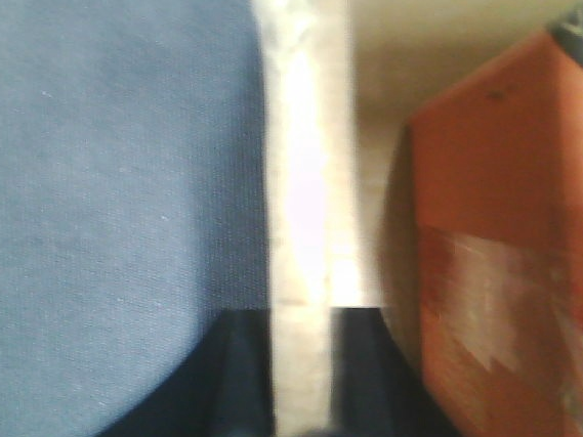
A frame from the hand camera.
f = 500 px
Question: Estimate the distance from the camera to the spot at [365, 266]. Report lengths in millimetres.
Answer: About 235 mm.

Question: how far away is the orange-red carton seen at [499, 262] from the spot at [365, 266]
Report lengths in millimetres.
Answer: About 101 mm.

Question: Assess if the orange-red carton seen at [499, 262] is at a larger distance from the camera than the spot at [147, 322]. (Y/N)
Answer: N.

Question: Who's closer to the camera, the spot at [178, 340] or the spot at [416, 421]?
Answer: The spot at [416, 421].

